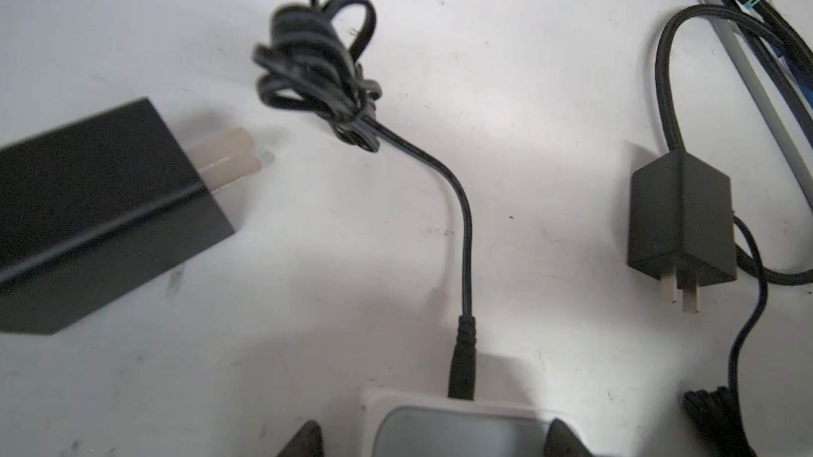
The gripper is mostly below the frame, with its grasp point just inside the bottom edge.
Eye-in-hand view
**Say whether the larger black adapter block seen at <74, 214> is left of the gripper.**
yes

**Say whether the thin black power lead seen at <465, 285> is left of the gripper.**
no

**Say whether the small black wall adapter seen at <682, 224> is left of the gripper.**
no

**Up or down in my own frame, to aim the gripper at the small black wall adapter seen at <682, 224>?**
up

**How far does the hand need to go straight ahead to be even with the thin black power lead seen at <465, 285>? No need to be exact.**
about 0.04 m

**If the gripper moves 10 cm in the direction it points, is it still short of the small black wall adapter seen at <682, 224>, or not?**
no

